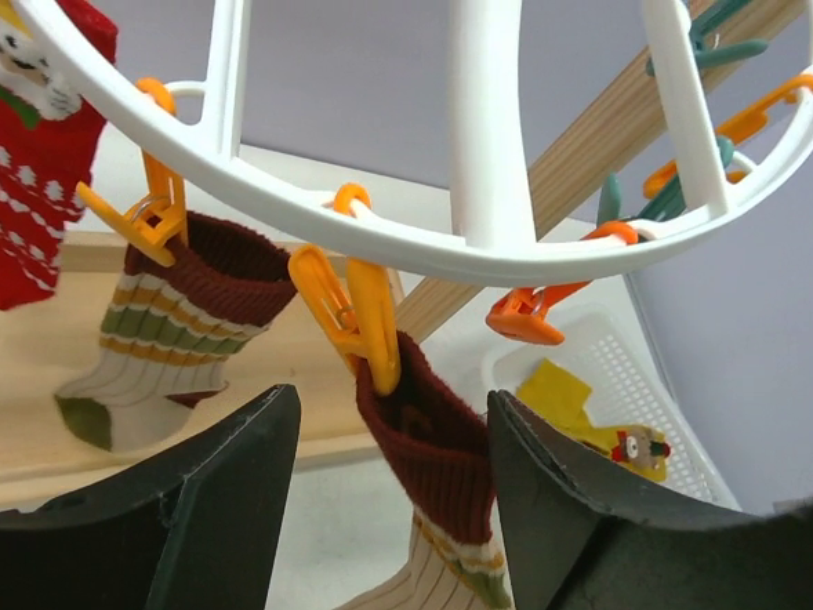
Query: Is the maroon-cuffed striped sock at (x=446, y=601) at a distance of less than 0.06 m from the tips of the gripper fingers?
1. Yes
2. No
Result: 2.
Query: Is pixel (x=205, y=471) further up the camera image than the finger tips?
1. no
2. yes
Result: 1.
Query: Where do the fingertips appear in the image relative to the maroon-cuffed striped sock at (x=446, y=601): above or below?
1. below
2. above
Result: 2.
